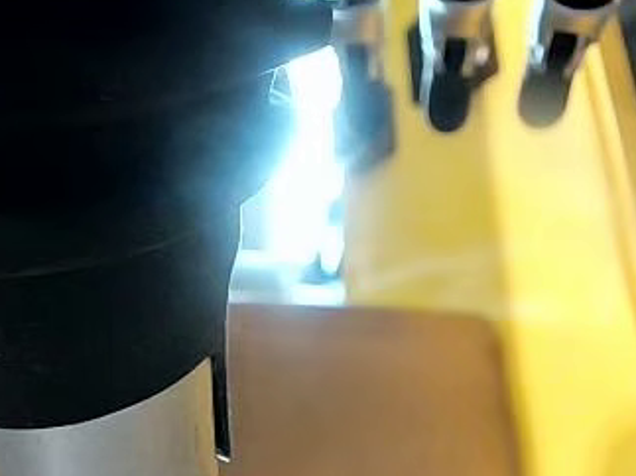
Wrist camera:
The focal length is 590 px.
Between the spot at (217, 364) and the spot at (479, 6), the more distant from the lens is the spot at (479, 6).
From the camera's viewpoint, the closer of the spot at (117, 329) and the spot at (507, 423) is the spot at (117, 329).
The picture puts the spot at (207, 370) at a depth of 81 mm.
